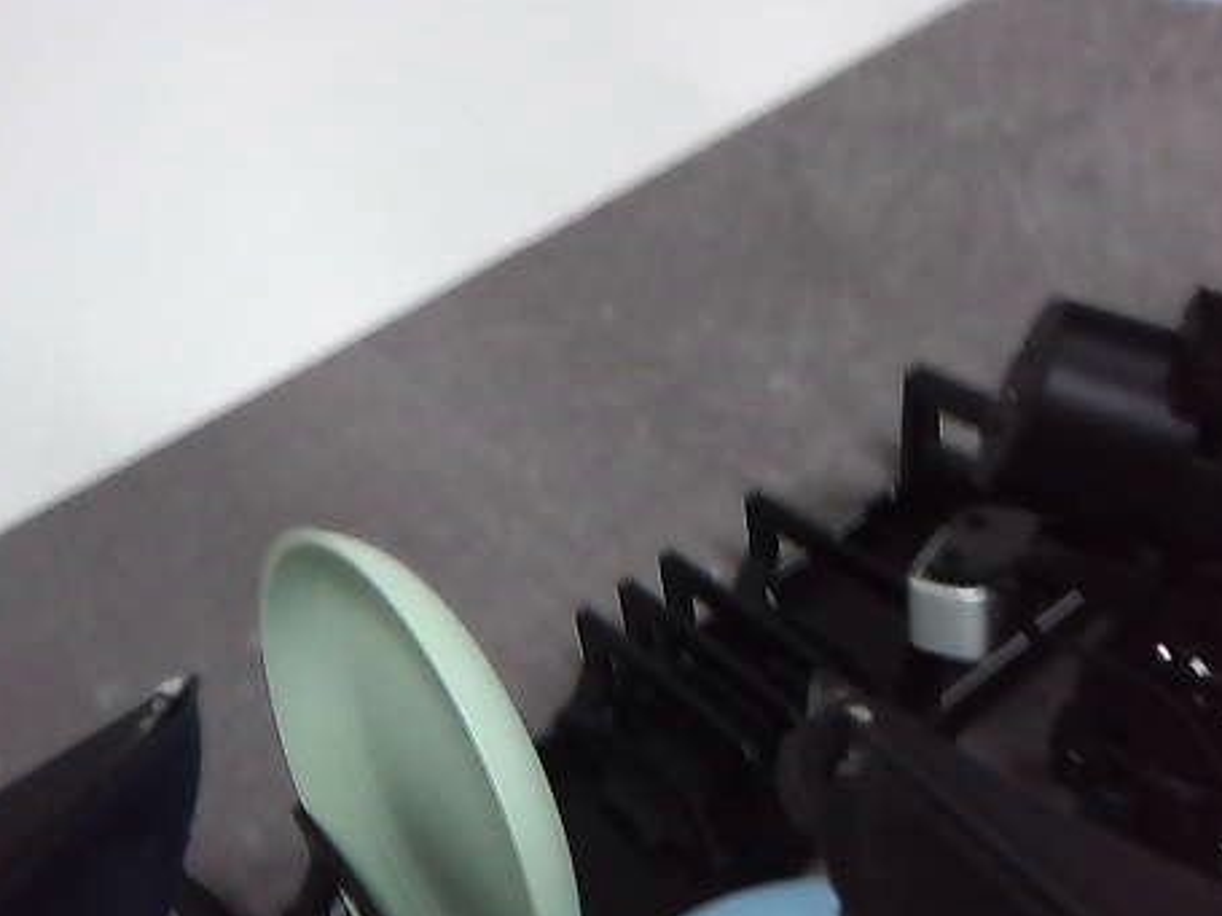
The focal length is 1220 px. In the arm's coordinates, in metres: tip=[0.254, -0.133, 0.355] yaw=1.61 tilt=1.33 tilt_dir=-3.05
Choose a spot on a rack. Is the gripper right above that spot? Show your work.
Rack: pixel (696, 662)
Where the gripper would land: below the picture
Offset right in the picture ≈ 0.017 m
Offset up in the picture ≈ 0.272 m
Picture right, in the arm's axes = (cos(yaw), sin(yaw)) = (cos(1.61), sin(1.61)) = (-0.039, 0.999)
Picture up, in the arm's axes = (-sin(yaw), cos(yaw)) = (-0.999, -0.039)
Move = offset right * picture right + offset up * picture up = 0.017 * (-0.039, 0.999) + 0.272 * (-0.999, -0.039) = (-0.272, 0.006) m
New position = tip + move = (0.254, -0.133) + (-0.272, 0.006) = (-0.018, -0.127) m
Distance to move = sqrt((-0.272)^2 + 0.006^2) = 0.272 m
Lined up (within 0.02 m)? 0.272 >= 0.02, so no
